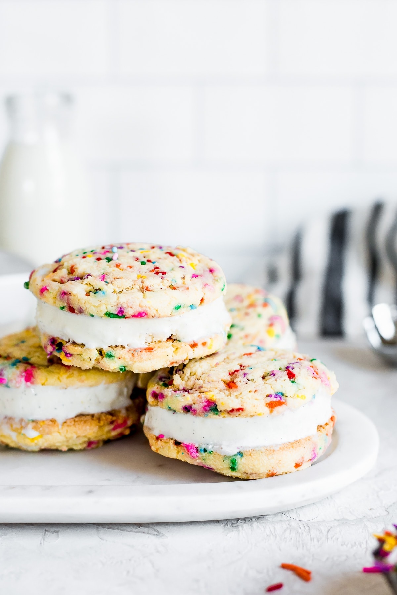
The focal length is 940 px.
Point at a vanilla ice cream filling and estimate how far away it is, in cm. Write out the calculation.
Location: (133, 327)
Opposite edges: (40, 329), (229, 324)
Size in the image = √((229 − 40)² + (329 − 324)²) = 189 px
Actual size ≈ 7.5 cm
Depth = focal length × actual size / size in the image = 940 × 7.5 / 189 = 37.3 cm
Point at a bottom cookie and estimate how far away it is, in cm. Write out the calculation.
Location: (250, 457)
Opposite edges: (152, 450), (324, 451)
Size in the image = √((324 − 152)² + (451 − 450)²) = 172 px
Actual size ≈ 6.6 cm
Depth = focal length × actual size / size in the image = 940 × 6.6 / 172 = 36.1 cm
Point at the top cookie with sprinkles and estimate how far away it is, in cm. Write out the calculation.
Location: (128, 281)
Opposite edges: (28, 285), (223, 279)
Size in the image = √((223 − 28)² + (285 − 279)²) = 195 px
Actual size ≈ 7.8 cm
Depth = focal length × actual size / size in the image = 940 × 7.8 / 195 = 37.6 cm
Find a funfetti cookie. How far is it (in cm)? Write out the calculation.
Location: (131, 307)
Opposite edges: (38, 307), (224, 307)
Size in the image = 224 − 38 = 186 px
Actual size ≈ 7.4 cm
Depth = focal length × actual size / size in the image = 940 × 7.4 / 186 = 37.4 cm
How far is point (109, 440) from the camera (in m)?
0.41
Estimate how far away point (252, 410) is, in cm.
35.4
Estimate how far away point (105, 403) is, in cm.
39.8
